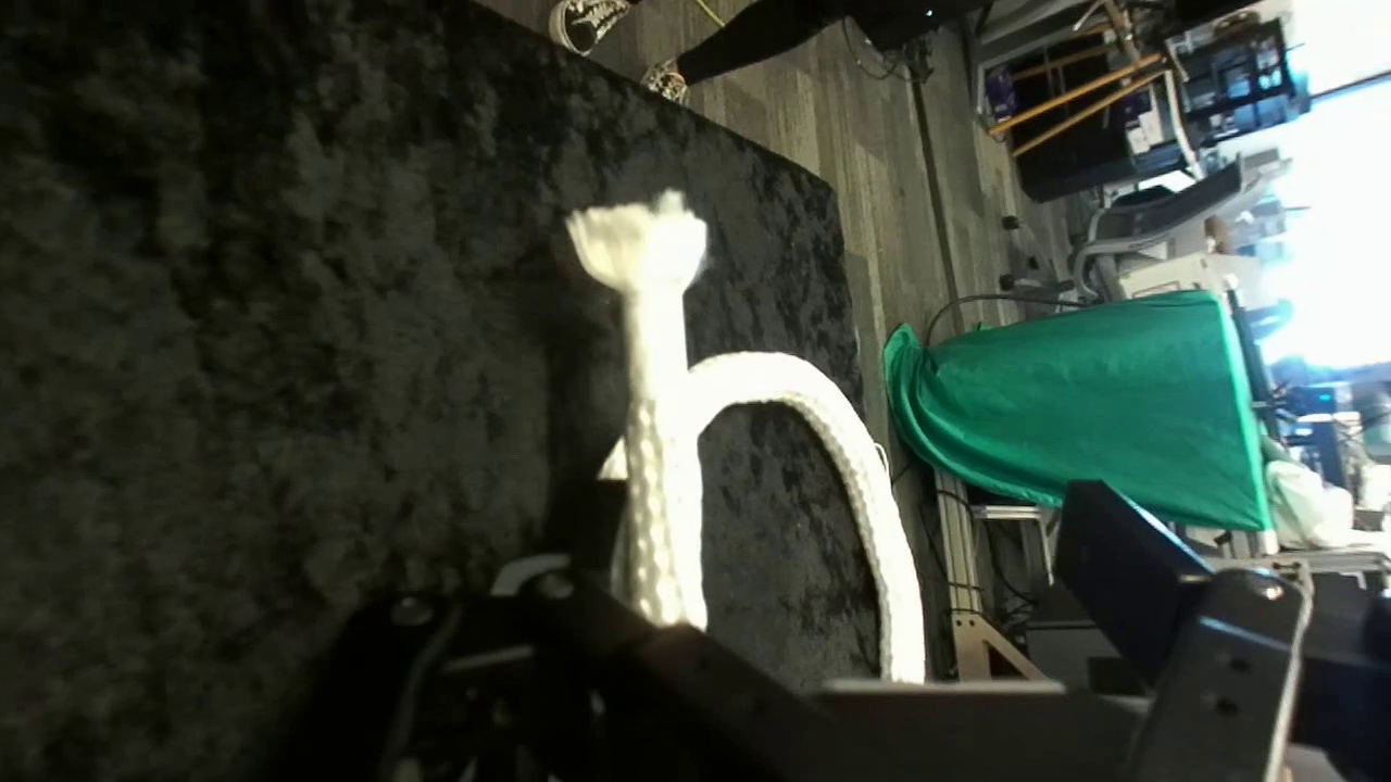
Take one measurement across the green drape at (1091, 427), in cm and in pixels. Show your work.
Real size ≈ 75.2 cm
Endpoints: (911, 449), (1251, 408)
Size in the image = √((1251 - 911)² + (449 - 408)²) = 342 px
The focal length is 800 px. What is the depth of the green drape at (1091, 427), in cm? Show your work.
Distance = focal length × real size / size in the image = 800 × 75.2 / 342 = 175.9 cm
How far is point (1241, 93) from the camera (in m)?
3.331
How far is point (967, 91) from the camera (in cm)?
311.9
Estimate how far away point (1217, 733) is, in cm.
7.9
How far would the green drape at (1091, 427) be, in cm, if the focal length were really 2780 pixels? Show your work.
Distance = focal length × real size / size in the image = 2780 × 75.2 / 342 = 611.3 cm
